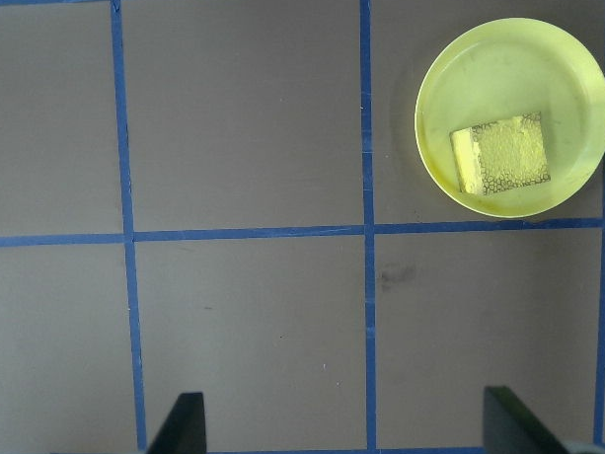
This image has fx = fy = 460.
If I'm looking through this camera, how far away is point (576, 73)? 0.431 meters
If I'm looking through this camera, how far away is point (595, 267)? 0.453 meters
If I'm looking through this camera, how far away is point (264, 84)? 0.444 meters
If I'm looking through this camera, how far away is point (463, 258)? 0.456 meters
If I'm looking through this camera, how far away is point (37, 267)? 0.468 meters
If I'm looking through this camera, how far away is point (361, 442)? 0.478 meters
